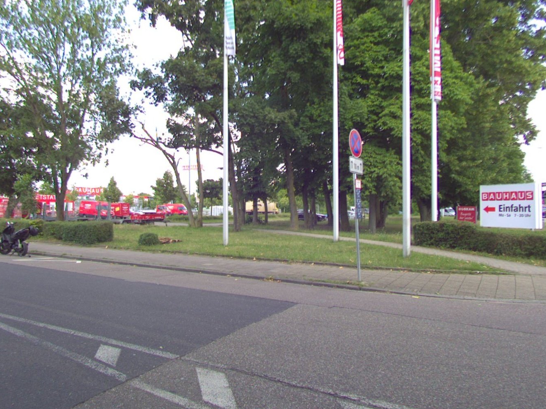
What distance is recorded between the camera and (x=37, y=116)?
28226mm

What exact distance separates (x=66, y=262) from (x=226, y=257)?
5040 millimetres

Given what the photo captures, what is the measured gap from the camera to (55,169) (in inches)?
1056

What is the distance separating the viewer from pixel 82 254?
553 inches

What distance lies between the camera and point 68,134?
112 feet

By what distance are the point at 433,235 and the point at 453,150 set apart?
51.6 feet

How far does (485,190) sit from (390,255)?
11536mm

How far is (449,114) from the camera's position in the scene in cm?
1999

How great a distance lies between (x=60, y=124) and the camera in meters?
35.3

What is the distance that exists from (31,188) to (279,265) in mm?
21949

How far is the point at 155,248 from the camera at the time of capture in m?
14.5

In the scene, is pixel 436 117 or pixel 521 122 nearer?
pixel 436 117

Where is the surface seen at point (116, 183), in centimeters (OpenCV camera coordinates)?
(-2449, -322, 6143)

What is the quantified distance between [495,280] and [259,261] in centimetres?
572

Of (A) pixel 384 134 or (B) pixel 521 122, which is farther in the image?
(B) pixel 521 122

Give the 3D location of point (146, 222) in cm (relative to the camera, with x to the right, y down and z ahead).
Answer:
(-1060, 150, 3316)

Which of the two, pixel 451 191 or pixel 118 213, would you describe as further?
pixel 118 213

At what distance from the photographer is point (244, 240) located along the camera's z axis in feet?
60.0

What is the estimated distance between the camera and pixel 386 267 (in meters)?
10.4

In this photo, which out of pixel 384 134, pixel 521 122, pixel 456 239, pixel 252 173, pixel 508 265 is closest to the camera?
pixel 508 265

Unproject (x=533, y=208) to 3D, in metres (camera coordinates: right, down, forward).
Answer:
(11.41, 0.17, 19.48)

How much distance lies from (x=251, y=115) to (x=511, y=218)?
12.9 m

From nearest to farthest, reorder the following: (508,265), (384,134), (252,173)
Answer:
(508,265)
(384,134)
(252,173)
